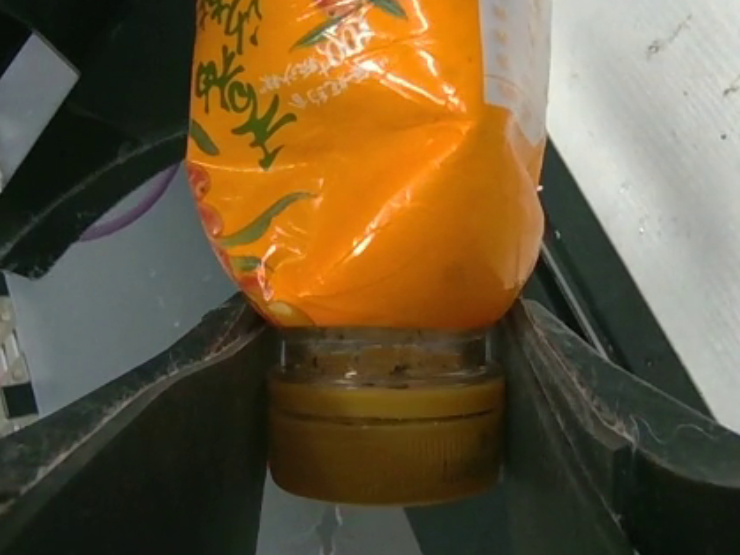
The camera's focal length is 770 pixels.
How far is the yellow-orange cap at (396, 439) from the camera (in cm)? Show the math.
Actual size ~ 3.6 cm
Edge pixels: (270, 438), (502, 440)
Apparent size = sqrt((502 - 270)**2 + (440 - 438)**2) = 232 px
Distance from the camera = focal length * actual size / apparent size = 770 * 3.6 / 232 = 11.9 cm
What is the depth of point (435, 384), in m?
0.11
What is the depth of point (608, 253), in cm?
32.5
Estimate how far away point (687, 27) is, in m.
0.30
